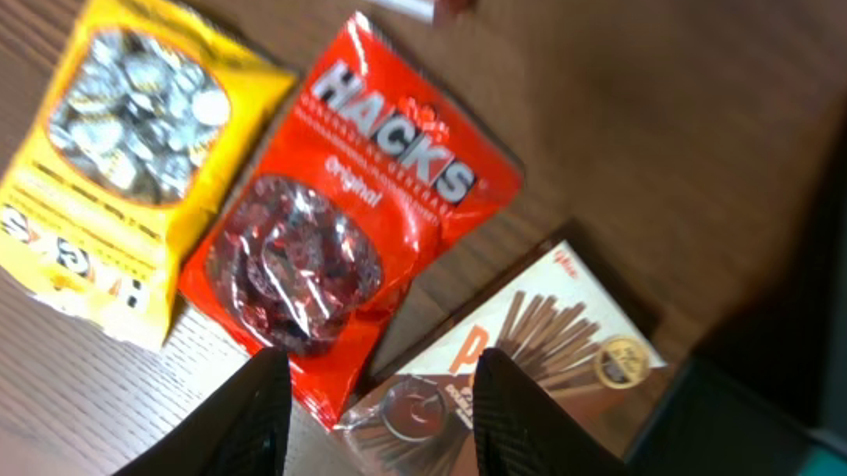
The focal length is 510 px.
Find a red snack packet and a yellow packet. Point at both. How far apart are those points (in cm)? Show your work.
Red snack packet: at (386, 174), depth ≈ 23.2 cm
Yellow packet: at (164, 94), depth ≈ 24.5 cm
Offset in the image plane ≈ 11.4 cm
Depth offset = 24.5 - 23.2 = 1.3 cm
Distance = √(offset in the image plane² + depth offset²) = √(11.4² + 1.3²) = 11.5 cm
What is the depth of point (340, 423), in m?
0.248
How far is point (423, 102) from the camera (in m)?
0.245
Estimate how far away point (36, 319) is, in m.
0.283
